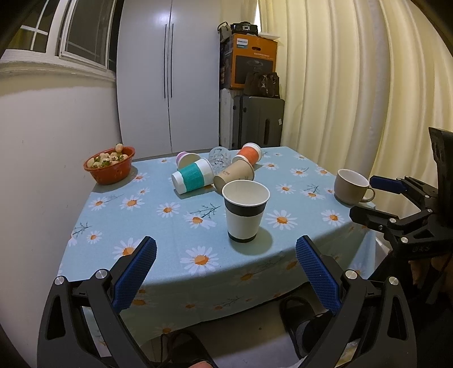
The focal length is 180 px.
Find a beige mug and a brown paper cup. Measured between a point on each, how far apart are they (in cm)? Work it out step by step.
Beige mug: at (351, 185), depth: about 35.4 cm
Brown paper cup: at (239, 169), depth: about 42.1 cm
Gap in the image plane: about 27.9 cm
Depth gap = 42.1 - 35.4 = 6.7 cm
Straight-line distance = sqrt(gap in the image plane^2 + depth gap^2) = sqrt(27.9^2 + 6.7^2) = 28.7 cm
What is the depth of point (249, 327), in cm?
46.5
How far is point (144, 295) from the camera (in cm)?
22.0
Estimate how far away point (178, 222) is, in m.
0.337
